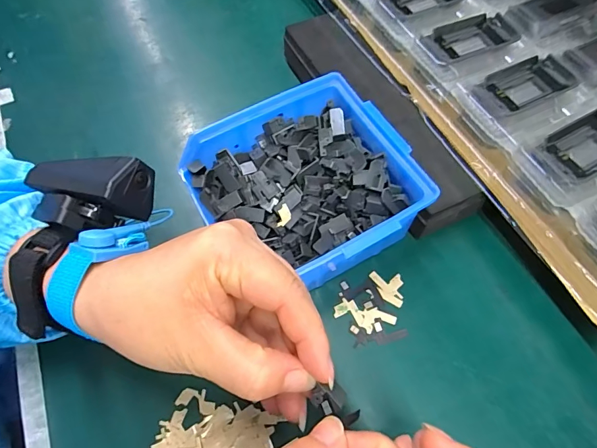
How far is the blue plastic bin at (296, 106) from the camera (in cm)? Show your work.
Edges: (204, 223), (386, 121)
True size: about 14.5 cm
Apparent size = sqrt((386 - 204)^2 + (223 - 121)^2) = 209 px
Focal length: about 390 px
Distance = focal length * true size / apparent size = 390 * 14.5 / 209 = 27.1 cm
